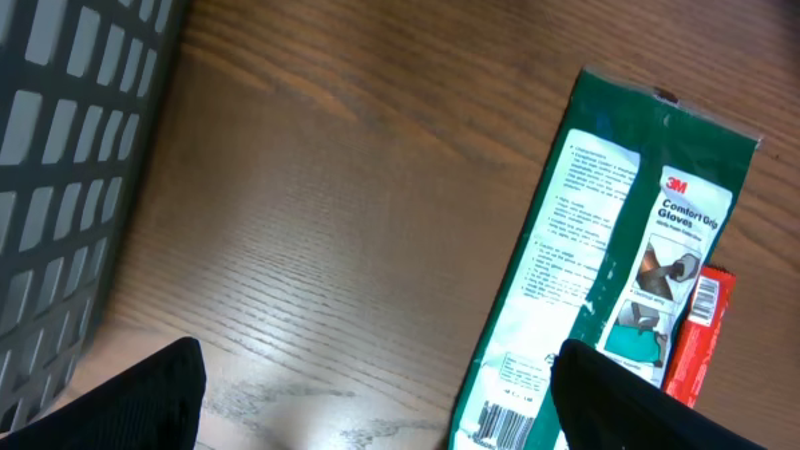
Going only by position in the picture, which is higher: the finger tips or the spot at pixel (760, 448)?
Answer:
The finger tips.
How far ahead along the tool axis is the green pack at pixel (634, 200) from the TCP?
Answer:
19.3 cm.
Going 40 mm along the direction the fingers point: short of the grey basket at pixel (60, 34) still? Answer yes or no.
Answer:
yes
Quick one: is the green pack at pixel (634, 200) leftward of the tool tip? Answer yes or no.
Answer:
no
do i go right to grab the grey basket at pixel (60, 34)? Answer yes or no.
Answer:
no
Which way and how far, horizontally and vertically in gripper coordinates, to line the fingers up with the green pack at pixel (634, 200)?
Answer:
17.4 cm to the right / 5.0 cm down.
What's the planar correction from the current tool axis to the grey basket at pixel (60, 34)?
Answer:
11.0 cm to the left / 6.1 cm up.
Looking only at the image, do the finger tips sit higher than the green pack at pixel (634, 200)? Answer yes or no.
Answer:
No.
